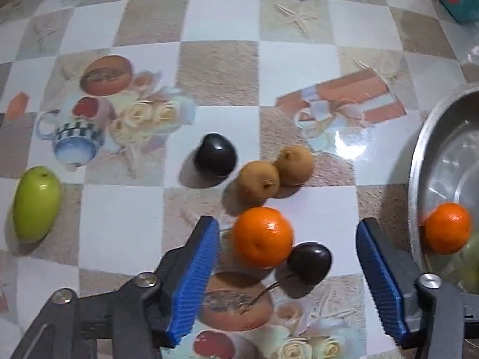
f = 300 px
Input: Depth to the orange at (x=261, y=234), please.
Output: 15.8 centimeters.
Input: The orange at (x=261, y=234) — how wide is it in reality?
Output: 3.4 centimeters.
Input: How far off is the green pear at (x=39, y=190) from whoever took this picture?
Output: 15.0 centimeters.
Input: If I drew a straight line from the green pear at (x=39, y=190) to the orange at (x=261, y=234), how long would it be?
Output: 15.4 centimeters.
